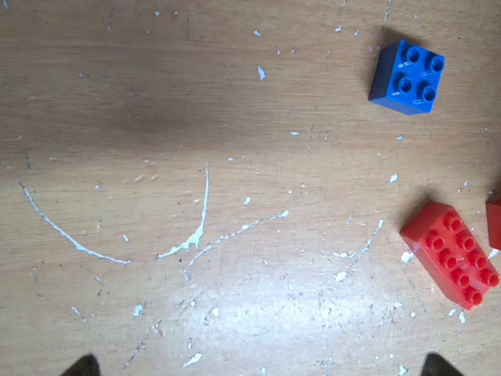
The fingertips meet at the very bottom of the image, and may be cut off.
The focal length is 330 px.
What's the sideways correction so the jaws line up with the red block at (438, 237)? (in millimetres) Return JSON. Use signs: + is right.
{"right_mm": 121}
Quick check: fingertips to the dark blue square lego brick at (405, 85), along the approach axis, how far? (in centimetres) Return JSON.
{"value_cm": 13.5}
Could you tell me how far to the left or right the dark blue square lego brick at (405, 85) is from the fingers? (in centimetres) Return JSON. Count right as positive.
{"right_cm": 9.4}
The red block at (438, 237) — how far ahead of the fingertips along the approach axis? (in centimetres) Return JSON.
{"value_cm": 10.8}
